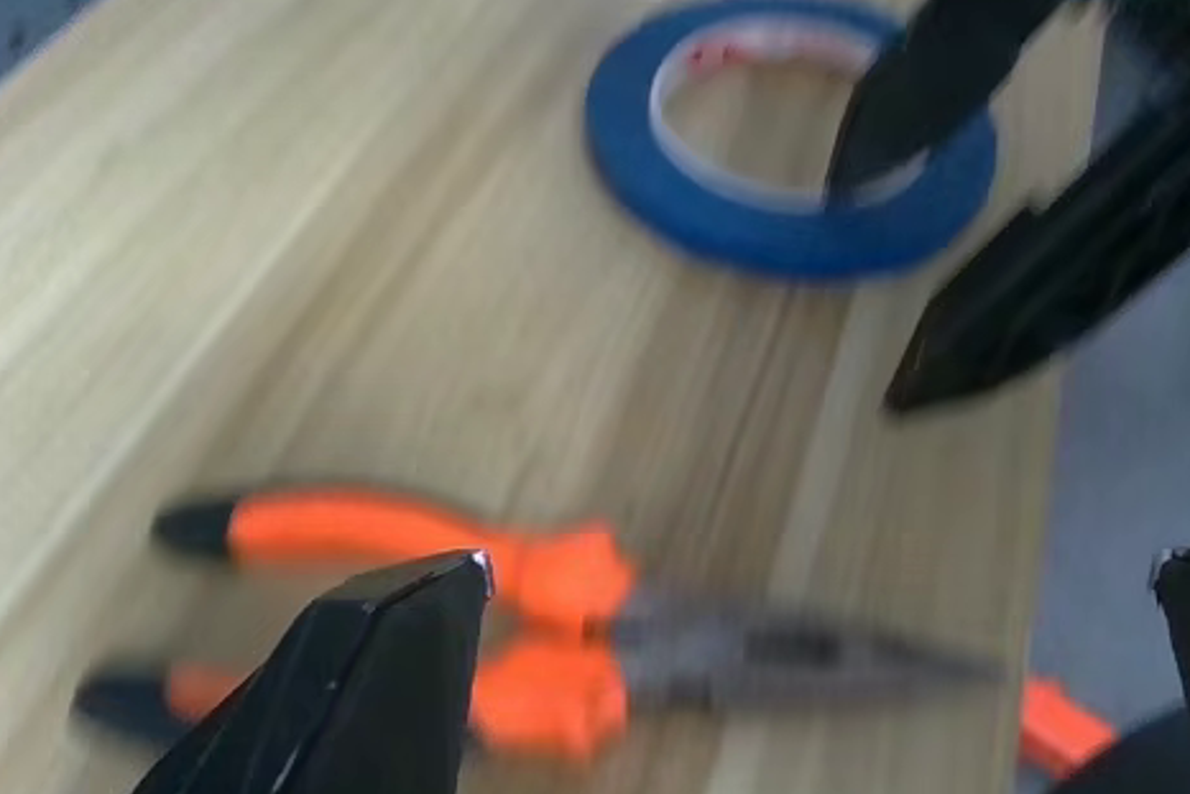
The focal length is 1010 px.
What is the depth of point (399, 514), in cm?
19.0
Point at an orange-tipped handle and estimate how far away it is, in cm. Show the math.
Position in the image: (570, 580)
Edges: (206, 501), (634, 586)
Apparent size = √((634 − 206)² + (586 − 501)²) = 436 px
Real size ≈ 8.5 cm
Depth = focal length × real size / apparent size = 1010 × 8.5 / 436 = 19.7 cm
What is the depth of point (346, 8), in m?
0.30
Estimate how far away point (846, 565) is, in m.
0.21
